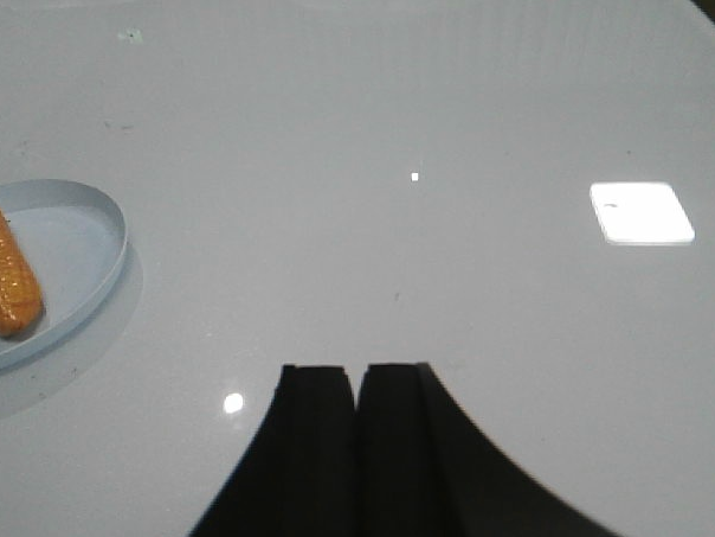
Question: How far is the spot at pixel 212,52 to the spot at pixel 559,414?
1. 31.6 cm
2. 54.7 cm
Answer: 2

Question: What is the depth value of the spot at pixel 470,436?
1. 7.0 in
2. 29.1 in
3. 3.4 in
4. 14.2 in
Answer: 3

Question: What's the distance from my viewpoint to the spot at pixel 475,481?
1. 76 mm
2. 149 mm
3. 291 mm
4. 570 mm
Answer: 1

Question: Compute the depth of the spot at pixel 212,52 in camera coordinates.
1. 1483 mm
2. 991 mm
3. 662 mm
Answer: 3

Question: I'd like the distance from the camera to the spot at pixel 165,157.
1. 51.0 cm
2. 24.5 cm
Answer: 1

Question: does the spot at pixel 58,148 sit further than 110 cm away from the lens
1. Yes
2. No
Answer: 2

